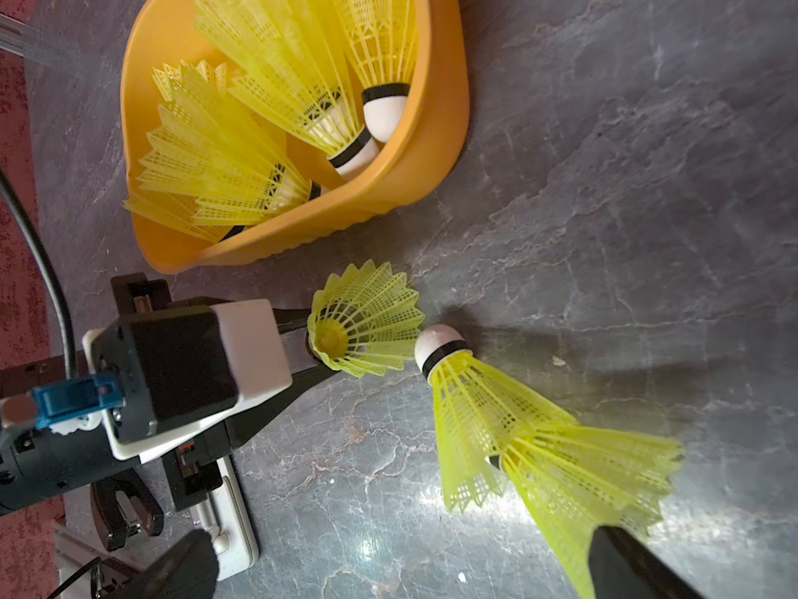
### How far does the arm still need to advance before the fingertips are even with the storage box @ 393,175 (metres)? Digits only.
0.116

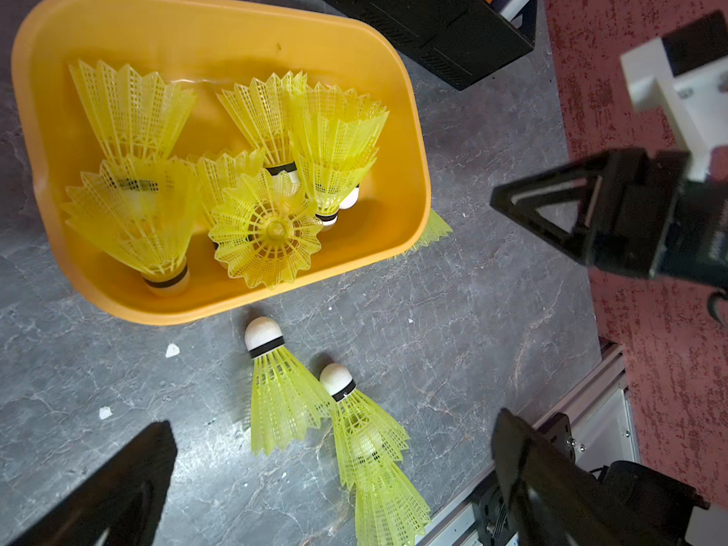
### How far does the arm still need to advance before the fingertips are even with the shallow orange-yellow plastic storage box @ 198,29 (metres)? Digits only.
0.176

